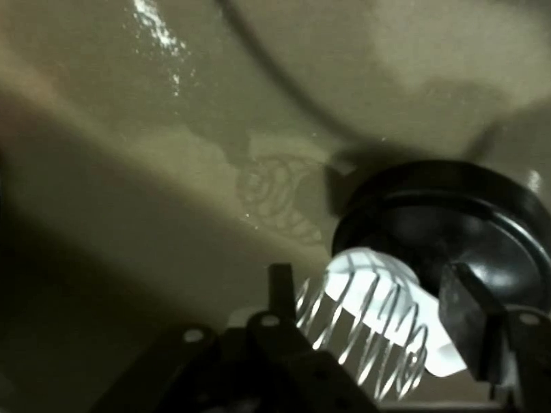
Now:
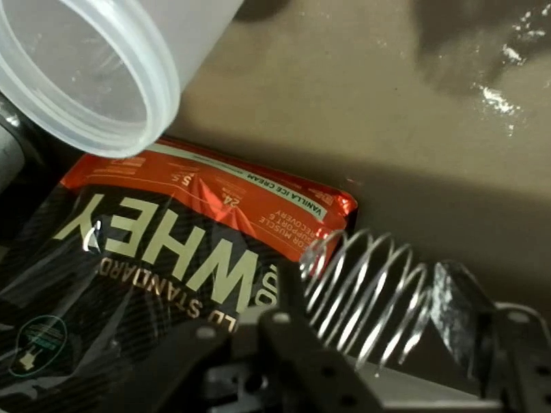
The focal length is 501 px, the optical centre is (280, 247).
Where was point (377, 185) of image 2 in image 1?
[16, 128]
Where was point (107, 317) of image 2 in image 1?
out of view
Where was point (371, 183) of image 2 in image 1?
[8, 123]
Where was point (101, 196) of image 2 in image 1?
out of view
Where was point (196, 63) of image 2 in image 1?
out of view
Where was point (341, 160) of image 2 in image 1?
out of view
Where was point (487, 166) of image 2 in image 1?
[152, 139]
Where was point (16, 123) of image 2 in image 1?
out of view
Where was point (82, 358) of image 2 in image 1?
out of view
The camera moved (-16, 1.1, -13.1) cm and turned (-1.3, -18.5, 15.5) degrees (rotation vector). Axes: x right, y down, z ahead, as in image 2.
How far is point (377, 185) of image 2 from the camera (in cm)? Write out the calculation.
Match in image 1: (16, 128)
Lens distortion: small
Without the rotation = (16, 128) rotated by (1.3, 18.5, -15.5) degrees = (175, 177)
Disparity in x = 175 - 377 = -202 px
Pixels from centre = 175 - 280 = -105 px
Depth = (focal length * move right - pixels from centre * move ahead) / disparity = (501 * (-16) - (-105) * (-13.1)) / (-202) = (-8016 - 1375.5) / (-202) = -9391.5 / (-202) = 46.5 cm
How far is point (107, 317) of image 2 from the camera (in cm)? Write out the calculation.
Match in image 1: out of view, so can't triangulate
Estimated depth ≈ 42.2 cm
